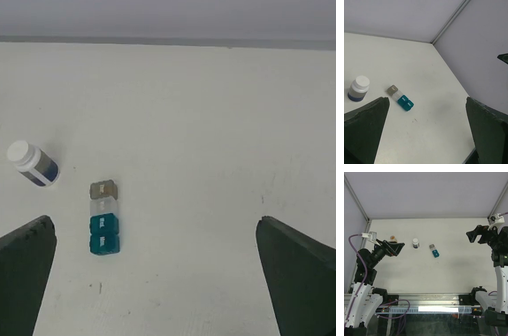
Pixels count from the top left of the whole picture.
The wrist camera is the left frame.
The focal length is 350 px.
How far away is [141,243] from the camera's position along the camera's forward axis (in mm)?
503

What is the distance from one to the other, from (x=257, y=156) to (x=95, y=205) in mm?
258

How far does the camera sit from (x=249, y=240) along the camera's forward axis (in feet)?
1.538

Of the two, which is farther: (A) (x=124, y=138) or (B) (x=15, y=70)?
(B) (x=15, y=70)

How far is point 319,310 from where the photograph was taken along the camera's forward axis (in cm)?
9.2

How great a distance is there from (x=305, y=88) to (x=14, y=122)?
54.9 cm

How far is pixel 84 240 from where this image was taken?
52.8 cm

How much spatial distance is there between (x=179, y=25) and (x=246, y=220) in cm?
41.0

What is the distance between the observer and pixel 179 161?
21.81 inches

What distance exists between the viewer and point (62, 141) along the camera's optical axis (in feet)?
2.079

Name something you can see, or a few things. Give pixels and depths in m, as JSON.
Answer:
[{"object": "white-capped bottle", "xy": [34, 163], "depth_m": 0.543}, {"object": "grey container", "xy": [104, 190], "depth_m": 0.534}, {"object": "teal container", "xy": [104, 230], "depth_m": 0.502}]

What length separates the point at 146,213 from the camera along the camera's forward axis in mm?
524

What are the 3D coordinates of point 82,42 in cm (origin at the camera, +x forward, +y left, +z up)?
(77.0, 19.2, 27.8)

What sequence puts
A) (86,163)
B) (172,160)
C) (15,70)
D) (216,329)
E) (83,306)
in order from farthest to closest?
(15,70)
(86,163)
(172,160)
(83,306)
(216,329)

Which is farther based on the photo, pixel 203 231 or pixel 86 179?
pixel 86 179

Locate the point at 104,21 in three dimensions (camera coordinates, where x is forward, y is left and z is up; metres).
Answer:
(0.727, 0.135, 0.306)

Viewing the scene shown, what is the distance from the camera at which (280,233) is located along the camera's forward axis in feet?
0.402

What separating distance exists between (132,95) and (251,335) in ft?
1.456
